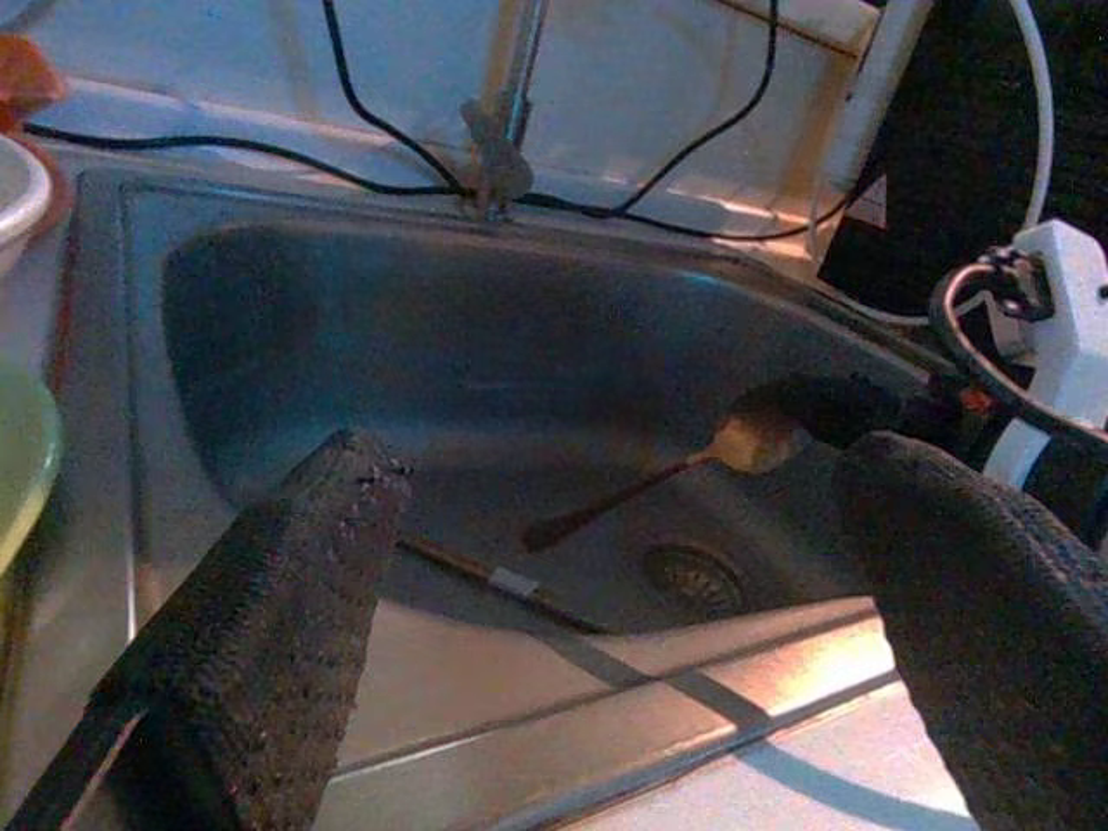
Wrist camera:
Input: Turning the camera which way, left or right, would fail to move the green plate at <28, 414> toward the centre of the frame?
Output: Right
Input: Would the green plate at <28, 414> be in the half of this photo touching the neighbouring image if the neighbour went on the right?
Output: No
